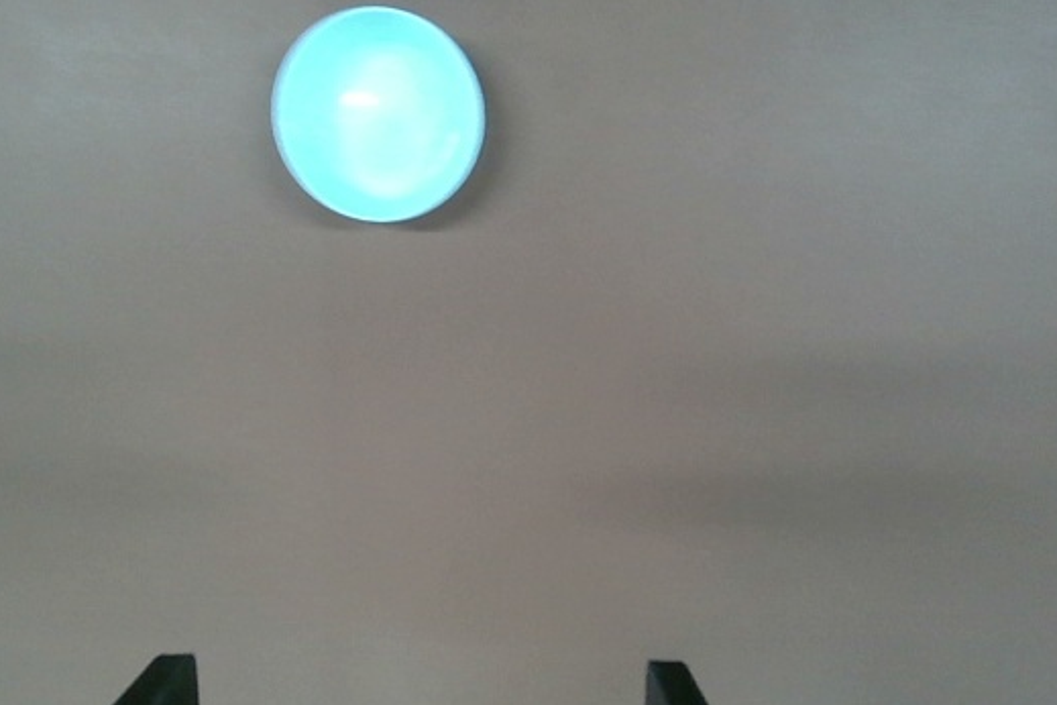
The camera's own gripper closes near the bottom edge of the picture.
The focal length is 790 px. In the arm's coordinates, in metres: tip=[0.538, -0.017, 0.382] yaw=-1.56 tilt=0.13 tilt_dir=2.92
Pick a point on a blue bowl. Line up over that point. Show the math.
Blue bowl: at (379, 106)
Where the gripper would land: (476, 344)
Gap right in the image: about -0.057 m
Gap up in the image: about 0.152 m
Image right, in the arm's axes = (cos(yaw), sin(yaw)) = (cos(-1.56), sin(-1.56)) = (0.011, -1.000)
Image up, in the arm's axes = (-sin(yaw), cos(yaw)) = (1.000, 0.011)
Move = gap right * image right + gap up * image up = -0.057 * (0.011, -1.000) + 0.152 * (1.000, 0.011) = (0.151, 0.059) m
New position = tip + move = (0.538, -0.017) + (0.151, 0.059) = (0.689, 0.042) m
Distance to move = sqrt(0.151^2 + 0.059^2) = 0.162 m
Lined up before moving (within 0.02 m)? 0.162 >= 0.02, so no
